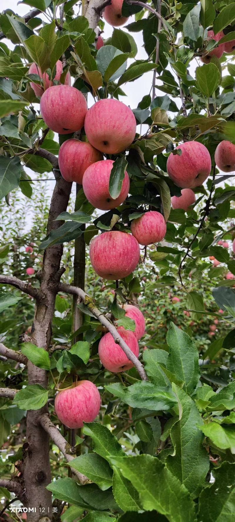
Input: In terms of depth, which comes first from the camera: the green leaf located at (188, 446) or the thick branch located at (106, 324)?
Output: green leaf
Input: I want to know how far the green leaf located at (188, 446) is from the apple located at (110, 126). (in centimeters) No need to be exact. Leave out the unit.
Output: 48
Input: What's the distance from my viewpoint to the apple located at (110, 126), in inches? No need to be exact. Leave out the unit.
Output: 28
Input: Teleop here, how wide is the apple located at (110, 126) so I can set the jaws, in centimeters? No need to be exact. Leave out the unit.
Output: 8
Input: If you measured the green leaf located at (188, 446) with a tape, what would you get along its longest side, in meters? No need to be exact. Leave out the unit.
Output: 0.10
